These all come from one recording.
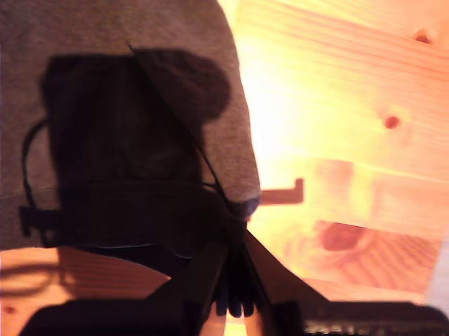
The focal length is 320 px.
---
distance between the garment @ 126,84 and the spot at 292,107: 114 millimeters
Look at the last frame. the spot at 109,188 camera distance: 203 millimeters
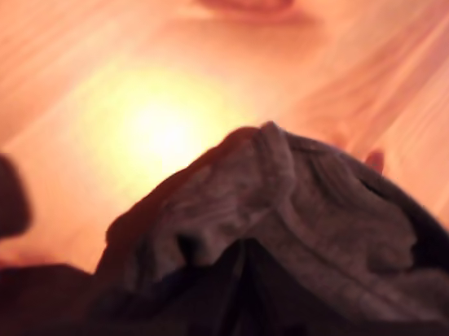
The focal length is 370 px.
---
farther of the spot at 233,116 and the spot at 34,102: the spot at 233,116
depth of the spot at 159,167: 128 millimeters
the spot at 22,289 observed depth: 112 millimeters
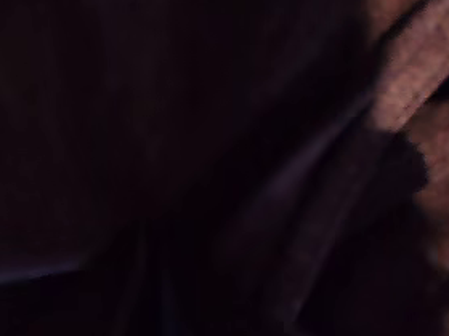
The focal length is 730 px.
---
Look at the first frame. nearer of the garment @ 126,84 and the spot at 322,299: the spot at 322,299
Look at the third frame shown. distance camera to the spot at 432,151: 133 millimeters
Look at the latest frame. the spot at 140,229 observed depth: 127 millimeters
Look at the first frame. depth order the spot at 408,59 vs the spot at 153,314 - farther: the spot at 408,59
